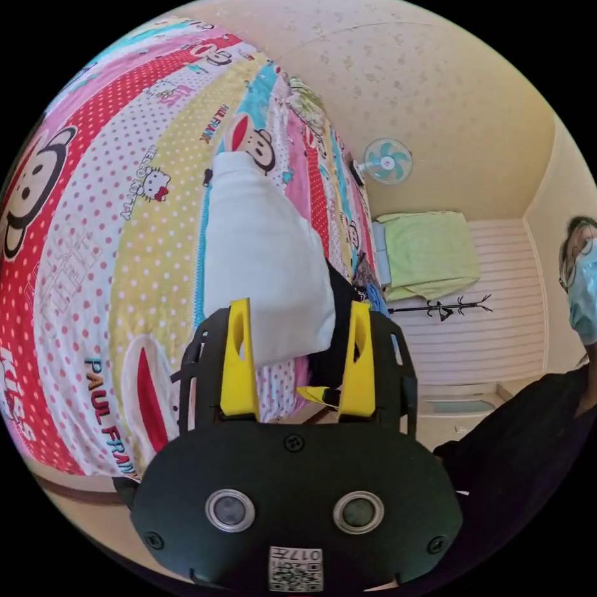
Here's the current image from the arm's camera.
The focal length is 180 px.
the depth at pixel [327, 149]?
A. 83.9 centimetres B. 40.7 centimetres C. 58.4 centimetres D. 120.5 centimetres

A. 83.9 centimetres

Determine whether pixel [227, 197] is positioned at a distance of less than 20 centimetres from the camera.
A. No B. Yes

A. No

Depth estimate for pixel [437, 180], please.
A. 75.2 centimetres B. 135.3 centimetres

B. 135.3 centimetres

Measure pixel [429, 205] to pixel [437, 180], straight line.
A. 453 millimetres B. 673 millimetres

A. 453 millimetres

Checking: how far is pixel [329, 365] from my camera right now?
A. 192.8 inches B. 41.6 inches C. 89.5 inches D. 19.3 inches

D. 19.3 inches

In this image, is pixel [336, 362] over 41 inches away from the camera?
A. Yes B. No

B. No

